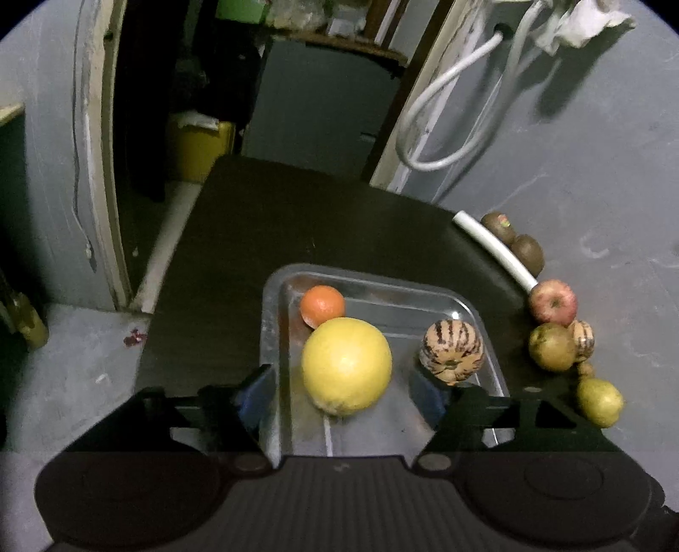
> How far away does the point at column 336, row 172 sit from the point where this was shot?
Roughly 41.5 in.
> How far away does the point at column 423, row 112 sit from the point where this was shot?
Roughly 23.2 in.
> How far away does the point at column 498, row 344 sit from the point where this was shot?
Roughly 11.9 in.
> How far away does the point at column 468, row 245 sit from the point where this was shot?
Roughly 16.4 in.
> How far away does the point at column 174, row 196 sit from the point where this was shot?
Roughly 53.2 in.
> How far away does the point at column 477, row 317 sit from the point where this was shot?
Roughly 11.5 in.
> What distance separates the point at column 416, row 83 from the camera?
Roughly 22.4 in.
